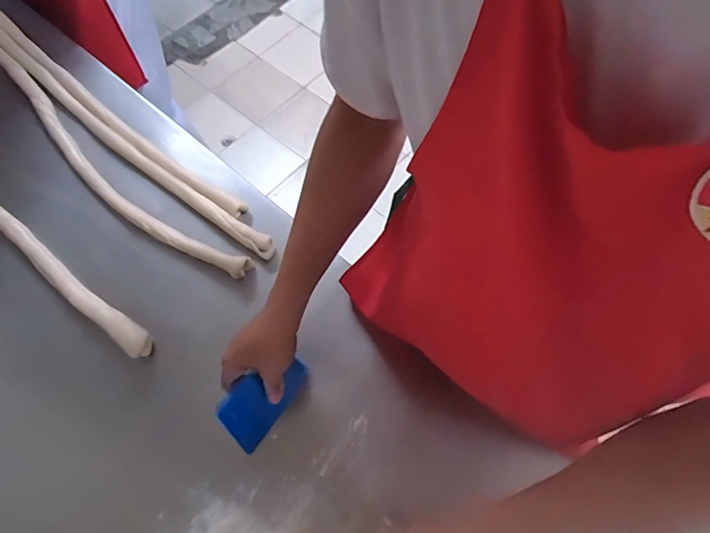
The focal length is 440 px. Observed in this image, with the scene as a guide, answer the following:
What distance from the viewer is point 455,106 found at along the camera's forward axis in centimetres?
25.5

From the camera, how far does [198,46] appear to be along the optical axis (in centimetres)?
208.8

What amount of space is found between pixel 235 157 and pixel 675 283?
5.880 feet

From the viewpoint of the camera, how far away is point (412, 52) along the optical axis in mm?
269

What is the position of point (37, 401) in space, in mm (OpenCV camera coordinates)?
(-478, 203, 669)

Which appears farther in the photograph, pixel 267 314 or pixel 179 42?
pixel 179 42

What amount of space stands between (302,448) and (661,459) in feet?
1.306

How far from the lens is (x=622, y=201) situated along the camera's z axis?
8.18 inches

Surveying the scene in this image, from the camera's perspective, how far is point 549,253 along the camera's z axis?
25.8cm

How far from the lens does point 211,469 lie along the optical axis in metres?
0.577

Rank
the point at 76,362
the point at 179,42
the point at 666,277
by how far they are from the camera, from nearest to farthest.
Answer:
1. the point at 666,277
2. the point at 76,362
3. the point at 179,42

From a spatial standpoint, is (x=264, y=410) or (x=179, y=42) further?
(x=179, y=42)

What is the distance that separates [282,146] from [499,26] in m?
1.720

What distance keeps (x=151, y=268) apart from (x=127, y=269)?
0.134 ft

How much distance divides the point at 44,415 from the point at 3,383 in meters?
0.081

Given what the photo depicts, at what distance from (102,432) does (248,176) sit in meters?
1.277

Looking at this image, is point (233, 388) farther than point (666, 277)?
Yes

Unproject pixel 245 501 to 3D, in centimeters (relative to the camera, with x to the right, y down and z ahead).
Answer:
(-13.8, 29.4, 55.6)

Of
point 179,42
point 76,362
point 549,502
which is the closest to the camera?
point 549,502

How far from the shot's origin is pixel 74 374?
694 millimetres

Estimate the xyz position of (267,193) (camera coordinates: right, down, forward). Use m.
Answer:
(-0.351, -0.292, 1.773)

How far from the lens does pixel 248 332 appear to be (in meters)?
0.526

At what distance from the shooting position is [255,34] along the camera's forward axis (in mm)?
2176
